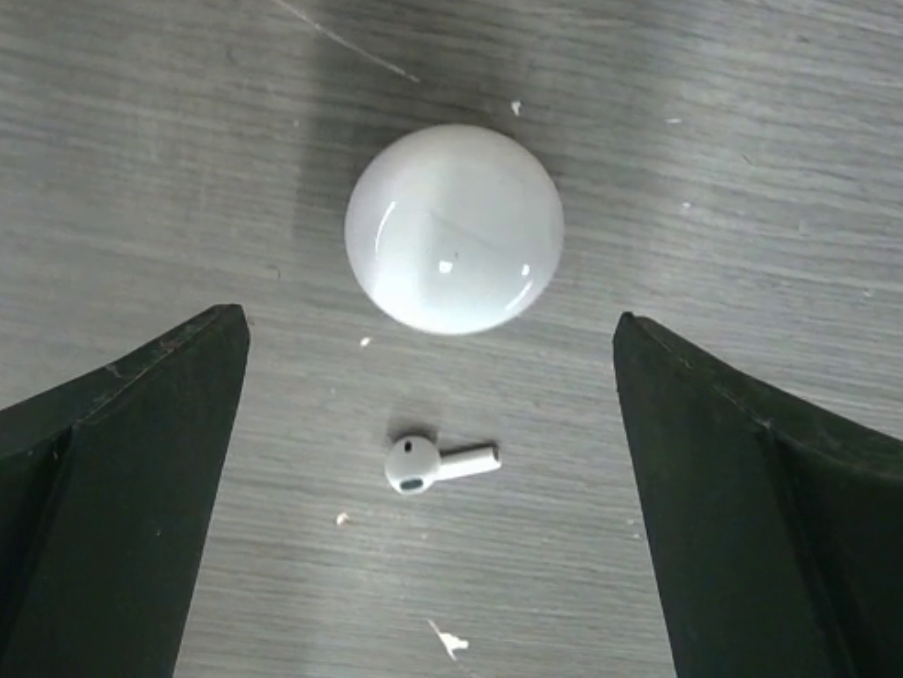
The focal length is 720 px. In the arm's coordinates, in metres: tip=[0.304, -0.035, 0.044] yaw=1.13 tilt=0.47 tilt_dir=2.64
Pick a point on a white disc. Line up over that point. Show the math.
White disc: at (456, 211)
Where the gripper would land: (426, 294)
Offset right in the picture ~ 0.006 m
Offset up in the picture ~ 0.020 m
Picture right, in the arm's axes = (cos(yaw), sin(yaw)) = (cos(1.13), sin(1.13)) = (0.427, 0.904)
Picture up, in the arm's axes = (-sin(yaw), cos(yaw)) = (-0.904, 0.427)
Move = offset right * picture right + offset up * picture up = 0.006 * (0.427, 0.904) + 0.020 * (-0.904, 0.427) = (-0.016, 0.014) m
Target = tip + move = (0.304, -0.035) + (-0.016, 0.014) = (0.288, -0.021) m
Length of the move = sqrt((-0.016)**2 + 0.014**2) = 0.021 m
Lined up to begin with (within 0.02 m)? 0.021 >= 0.02, so no
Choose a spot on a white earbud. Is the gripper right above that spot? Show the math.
White earbud: at (414, 466)
Where the gripper would land: (426, 294)
Offset right in the picture ~ -0.002 m
Offset up in the picture ~ -0.059 m
Picture right, in the arm's axes = (cos(yaw), sin(yaw)) = (cos(1.13), sin(1.13)) = (0.427, 0.904)
Picture up, in the arm's axes = (-sin(yaw), cos(yaw)) = (-0.904, 0.427)
Move = offset right * picture right + offset up * picture up = -0.002 * (0.427, 0.904) + (-0.059) * (-0.904, 0.427) = (0.052, -0.027) m
Target = tip + move = (0.304, -0.035) + (0.052, -0.027) = (0.356, -0.062) m
Length of the move = sqrt(0.052**2 + (-0.027)**2) = 0.059 m
Lined up (within 0.02 m)? 0.059 >= 0.02, so no
